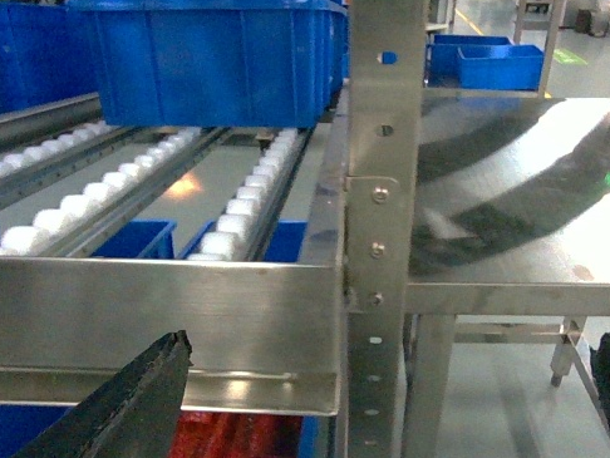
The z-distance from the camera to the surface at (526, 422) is 122.4 centimetres.
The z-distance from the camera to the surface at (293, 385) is 29.0 centimetres.
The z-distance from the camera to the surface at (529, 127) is 81.7 centimetres.
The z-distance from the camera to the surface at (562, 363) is 126.6 centimetres.
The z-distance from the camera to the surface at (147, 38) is 68.6 centimetres.
